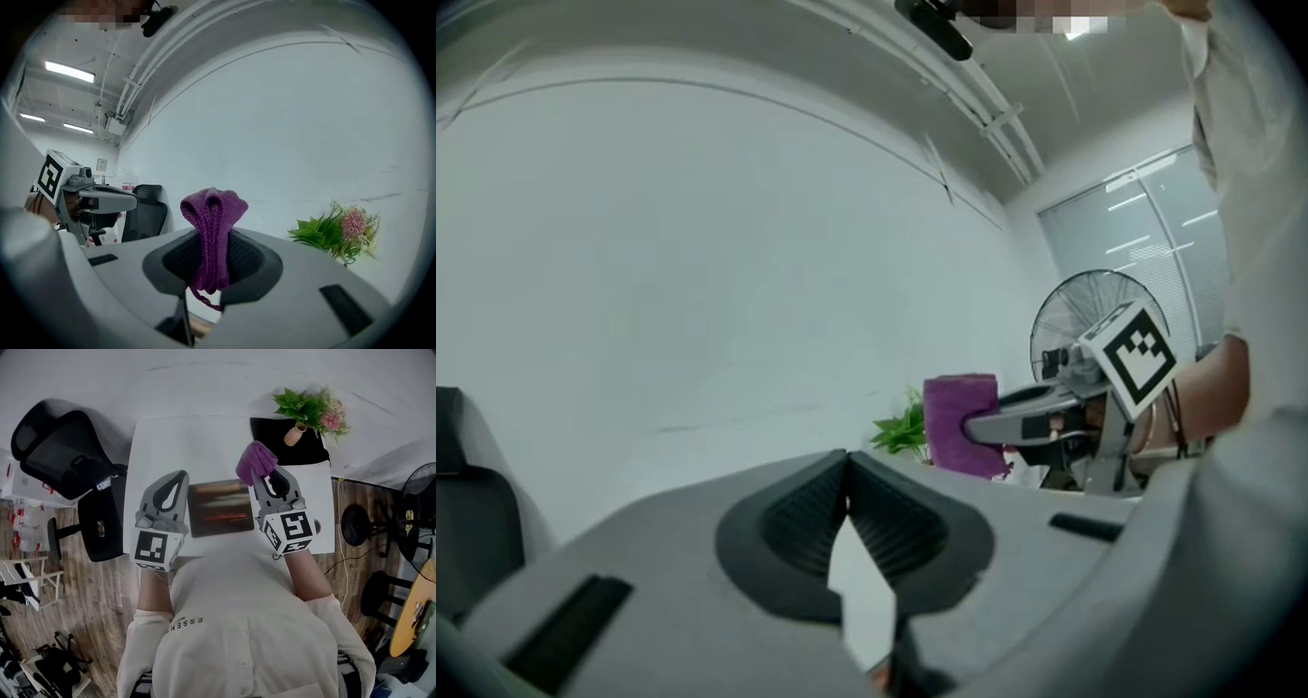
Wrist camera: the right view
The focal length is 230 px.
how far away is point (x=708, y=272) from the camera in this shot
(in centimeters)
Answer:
39.6
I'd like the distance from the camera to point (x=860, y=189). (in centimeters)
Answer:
73.9
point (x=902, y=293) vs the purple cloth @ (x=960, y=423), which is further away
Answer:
point (x=902, y=293)
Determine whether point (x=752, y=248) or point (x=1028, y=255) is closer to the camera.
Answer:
point (x=752, y=248)
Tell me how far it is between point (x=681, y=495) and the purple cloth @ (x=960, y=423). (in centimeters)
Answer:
20.7
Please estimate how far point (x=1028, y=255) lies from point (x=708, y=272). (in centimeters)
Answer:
272.2
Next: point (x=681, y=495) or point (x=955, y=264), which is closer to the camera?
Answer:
point (x=681, y=495)
